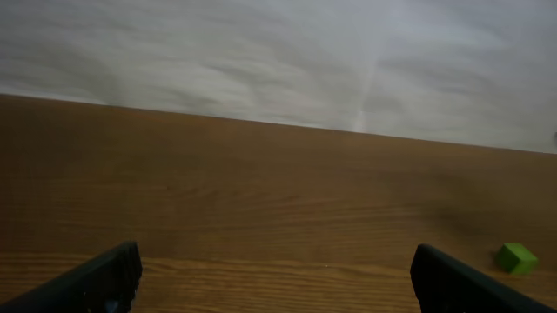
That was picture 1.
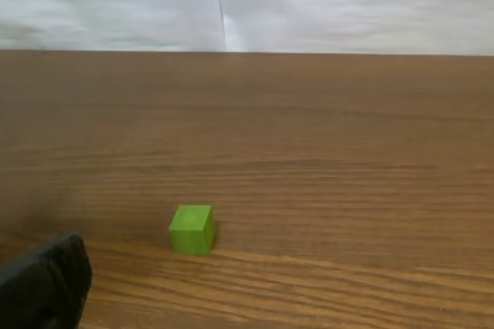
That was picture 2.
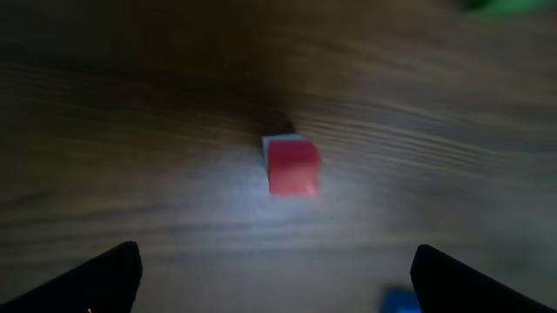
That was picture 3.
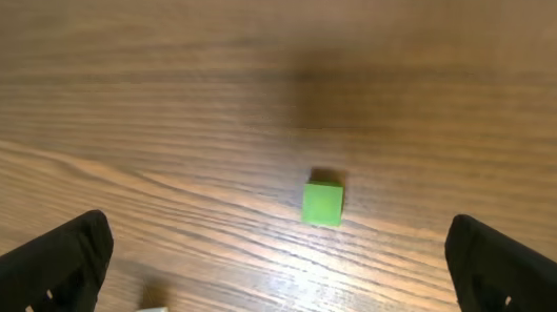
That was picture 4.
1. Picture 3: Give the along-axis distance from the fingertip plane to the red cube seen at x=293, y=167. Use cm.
6 cm
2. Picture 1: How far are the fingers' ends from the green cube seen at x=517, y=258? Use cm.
40 cm
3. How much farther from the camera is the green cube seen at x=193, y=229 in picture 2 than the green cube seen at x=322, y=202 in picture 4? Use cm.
8 cm
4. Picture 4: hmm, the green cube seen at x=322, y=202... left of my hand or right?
right
